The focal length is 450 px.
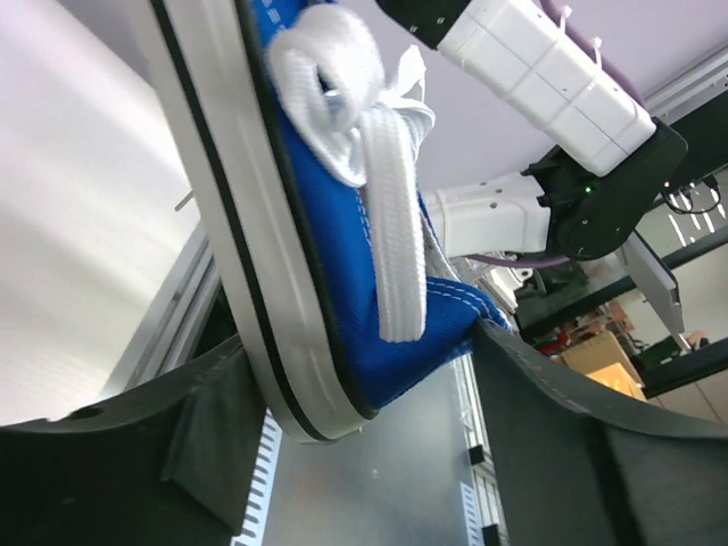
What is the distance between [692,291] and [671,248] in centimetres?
42.5

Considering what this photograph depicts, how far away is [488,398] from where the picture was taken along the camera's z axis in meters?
0.128

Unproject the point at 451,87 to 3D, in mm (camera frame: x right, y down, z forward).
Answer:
(117, -270, 640)

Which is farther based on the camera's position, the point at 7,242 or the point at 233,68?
the point at 7,242

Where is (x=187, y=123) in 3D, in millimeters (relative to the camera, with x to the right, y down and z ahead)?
(-38, -32, 93)

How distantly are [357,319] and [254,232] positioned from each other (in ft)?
0.109

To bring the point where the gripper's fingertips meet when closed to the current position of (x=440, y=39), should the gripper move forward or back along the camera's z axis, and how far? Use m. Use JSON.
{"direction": "forward", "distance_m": 0.132}

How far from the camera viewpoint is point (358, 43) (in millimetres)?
91

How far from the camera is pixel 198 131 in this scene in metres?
0.093

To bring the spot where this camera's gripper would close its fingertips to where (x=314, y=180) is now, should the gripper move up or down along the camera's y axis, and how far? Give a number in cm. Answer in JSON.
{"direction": "up", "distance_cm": 4.0}

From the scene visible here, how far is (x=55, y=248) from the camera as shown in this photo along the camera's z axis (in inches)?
14.08

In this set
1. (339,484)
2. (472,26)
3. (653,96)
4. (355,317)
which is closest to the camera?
(355,317)

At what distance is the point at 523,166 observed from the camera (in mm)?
729

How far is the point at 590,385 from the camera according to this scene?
88 millimetres

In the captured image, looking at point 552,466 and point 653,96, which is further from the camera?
point 653,96

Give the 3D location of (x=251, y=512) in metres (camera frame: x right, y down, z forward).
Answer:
(-0.100, 0.202, 0.372)

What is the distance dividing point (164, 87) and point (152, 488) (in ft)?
0.250

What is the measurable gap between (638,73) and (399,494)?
66.9cm

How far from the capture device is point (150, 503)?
0.069 metres

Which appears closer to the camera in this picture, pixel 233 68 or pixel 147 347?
pixel 233 68

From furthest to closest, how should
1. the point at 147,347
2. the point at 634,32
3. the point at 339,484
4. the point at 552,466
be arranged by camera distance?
the point at 634,32 > the point at 339,484 > the point at 147,347 > the point at 552,466

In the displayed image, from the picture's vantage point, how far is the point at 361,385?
118 mm

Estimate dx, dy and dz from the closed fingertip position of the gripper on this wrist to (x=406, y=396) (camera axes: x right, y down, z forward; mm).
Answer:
(56, 172, 541)

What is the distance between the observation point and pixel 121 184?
450 mm

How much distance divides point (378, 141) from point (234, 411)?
7.2 cm

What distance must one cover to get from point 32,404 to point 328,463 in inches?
11.20

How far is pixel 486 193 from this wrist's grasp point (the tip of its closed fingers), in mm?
275
